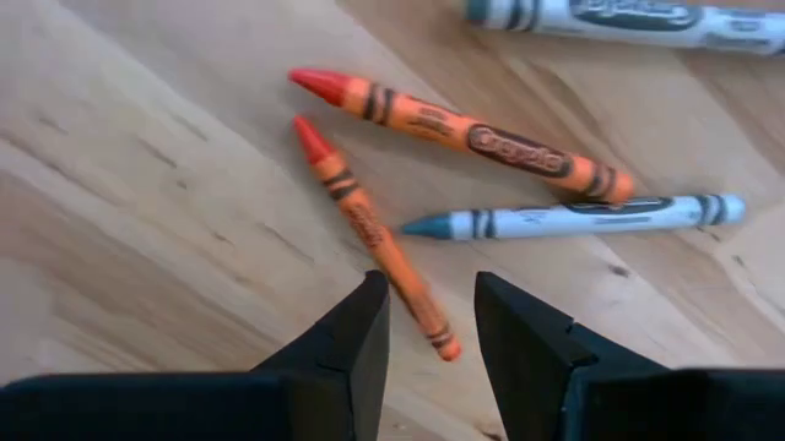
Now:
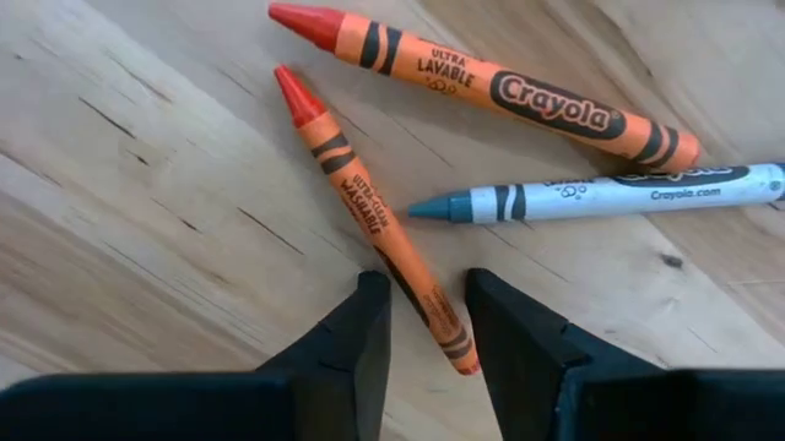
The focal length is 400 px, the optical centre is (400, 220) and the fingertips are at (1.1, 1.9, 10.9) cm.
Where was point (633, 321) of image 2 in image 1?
[588, 318]
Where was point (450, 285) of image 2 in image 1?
[436, 288]
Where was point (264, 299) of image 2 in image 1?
[279, 297]
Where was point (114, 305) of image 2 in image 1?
[155, 300]
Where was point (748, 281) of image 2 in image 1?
[681, 287]
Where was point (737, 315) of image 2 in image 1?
[674, 314]
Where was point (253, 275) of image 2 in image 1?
[271, 276]
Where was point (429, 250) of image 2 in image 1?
[418, 260]
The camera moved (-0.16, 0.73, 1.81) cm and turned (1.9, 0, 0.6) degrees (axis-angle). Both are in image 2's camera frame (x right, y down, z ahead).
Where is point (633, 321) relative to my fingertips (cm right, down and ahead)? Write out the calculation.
Same point in image 1: (588, 318)
Lens distortion: small
Without the rotation = (588, 318) rotated by (-1.9, 0, -0.6) degrees = (591, 330)
Shift in x = 591 - 633 = -42 px
Pixels from centre = 591 - 400 = 191 px
Depth = (focal length * move right - pixels from centre * move ahead) / shift = (400 * (-0.16) - 191 * 1.81) / (-42) = (-64 - 345.71) / (-42) = -409.71 / (-42) = 9.8 cm
Right of the camera = (x - centre x) * depth / focal length = (633 - 400) * 9.8 / 400 = 5.7 cm
Down from the camera = (y - centre y) * depth / focal length = (321 - 220) * 9.8 / 400 = 2.5 cm
From the fingertips = (right, down, depth) - fingertips = (5.7, 2.5, 9.8) - (1.1, 1.9, 10.9) = (4.6, 0.6, -1.1) cm
Would the fingertips close on that exact spot? maybe
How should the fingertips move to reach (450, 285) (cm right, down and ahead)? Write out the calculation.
Same point in image 1: (436, 288)
Lens distortion: small
Without the rotation = (436, 288) rotated by (-1.9, 0, -0.6) degrees = (437, 301)
Shift in y = 301 - 285 = 16 px
Pixels from centre = 301 - 220 = 81 px
Depth = (focal length * move down - pixels from centre * move ahead) / shift = (400 * 0.73 - 81 * 1.81) / 16 = (292 - 146.61) / 16 = 145.39 / 16 = 9.1 cm
Right of the camera = (x - centre x) * depth / focal length = (450 - 400) * 9.1 / 400 = 1.1 cm
Down from the camera = (y - centre y) * depth / focal length = (285 - 220) * 9.1 / 400 = 1.5 cm
From the fingertips = (right, down, depth) - fingertips = (1.1, 1.5, 9.1) - (1.1, 1.9, 10.9) = (0.0, -0.4, -1.8) cm
Would the fingertips close on that exact spot? yes
